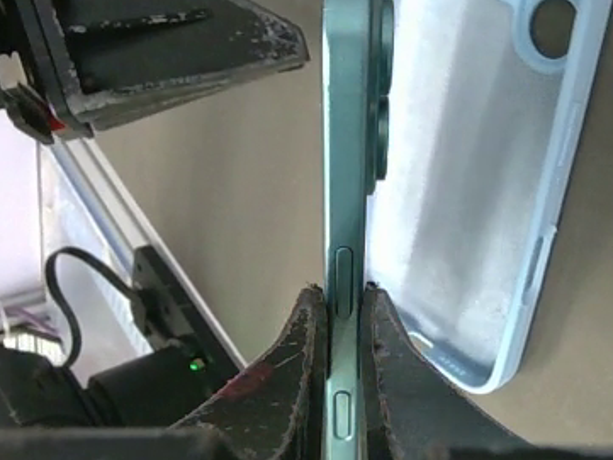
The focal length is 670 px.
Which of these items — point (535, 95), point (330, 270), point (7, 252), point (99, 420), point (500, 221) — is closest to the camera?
point (330, 270)

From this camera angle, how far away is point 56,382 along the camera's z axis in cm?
36.2

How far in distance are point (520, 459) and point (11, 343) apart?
76.1cm

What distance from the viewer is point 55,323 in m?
0.715

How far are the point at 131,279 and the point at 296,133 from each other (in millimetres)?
235

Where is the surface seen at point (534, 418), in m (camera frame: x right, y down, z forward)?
(0.075, 0.062, 0.213)

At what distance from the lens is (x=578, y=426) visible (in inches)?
7.82

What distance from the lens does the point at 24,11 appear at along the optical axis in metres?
0.199

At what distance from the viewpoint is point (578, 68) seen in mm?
162

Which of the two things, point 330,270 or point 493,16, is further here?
point 493,16

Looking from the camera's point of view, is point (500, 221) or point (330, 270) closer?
point (330, 270)

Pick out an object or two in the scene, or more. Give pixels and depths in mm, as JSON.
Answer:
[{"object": "phone case", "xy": [478, 104], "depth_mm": 198}]

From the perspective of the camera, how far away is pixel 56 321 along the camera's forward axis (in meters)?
0.705

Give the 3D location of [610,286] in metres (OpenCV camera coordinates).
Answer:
(0.084, 0.016, 0.177)

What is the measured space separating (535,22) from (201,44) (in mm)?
109

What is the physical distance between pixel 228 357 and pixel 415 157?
0.215m

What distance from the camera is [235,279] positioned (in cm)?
36.6

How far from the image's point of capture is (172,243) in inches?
16.74
